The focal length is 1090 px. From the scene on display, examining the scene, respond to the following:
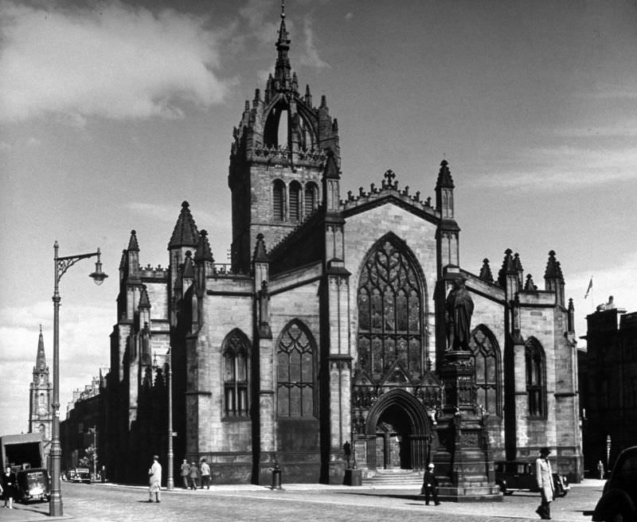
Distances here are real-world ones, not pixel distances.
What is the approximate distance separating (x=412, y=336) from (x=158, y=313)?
23.3 metres

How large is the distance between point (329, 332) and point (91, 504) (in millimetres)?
21000

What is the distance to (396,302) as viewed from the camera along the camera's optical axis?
201 ft

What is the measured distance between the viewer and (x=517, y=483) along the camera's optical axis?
45688 mm

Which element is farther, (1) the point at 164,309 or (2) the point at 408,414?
(1) the point at 164,309

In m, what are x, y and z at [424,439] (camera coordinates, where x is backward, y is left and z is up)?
(-59.84, -5.82, -9.78)

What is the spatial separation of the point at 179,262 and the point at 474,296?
2167 cm

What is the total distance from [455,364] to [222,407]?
20.9 meters

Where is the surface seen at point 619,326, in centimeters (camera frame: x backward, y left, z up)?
(-7106, -1958, -427)

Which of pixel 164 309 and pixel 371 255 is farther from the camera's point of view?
pixel 164 309

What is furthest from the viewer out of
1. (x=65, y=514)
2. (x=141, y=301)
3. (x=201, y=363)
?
(x=141, y=301)

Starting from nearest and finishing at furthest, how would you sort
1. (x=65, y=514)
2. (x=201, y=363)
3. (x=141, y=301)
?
(x=65, y=514) → (x=201, y=363) → (x=141, y=301)

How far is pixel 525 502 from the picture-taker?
3891 cm

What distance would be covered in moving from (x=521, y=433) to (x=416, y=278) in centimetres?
1039

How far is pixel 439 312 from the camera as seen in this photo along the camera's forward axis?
61.5 m

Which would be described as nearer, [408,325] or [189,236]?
[408,325]

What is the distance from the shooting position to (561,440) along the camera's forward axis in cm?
6156

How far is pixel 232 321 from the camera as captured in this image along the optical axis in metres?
57.6

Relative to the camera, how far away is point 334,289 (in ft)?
193

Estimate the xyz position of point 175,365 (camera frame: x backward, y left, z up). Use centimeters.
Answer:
(-6156, 805, -589)

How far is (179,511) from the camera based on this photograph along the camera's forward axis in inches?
1345

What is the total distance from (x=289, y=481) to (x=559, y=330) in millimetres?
17922

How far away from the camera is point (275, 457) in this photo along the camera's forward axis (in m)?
56.9
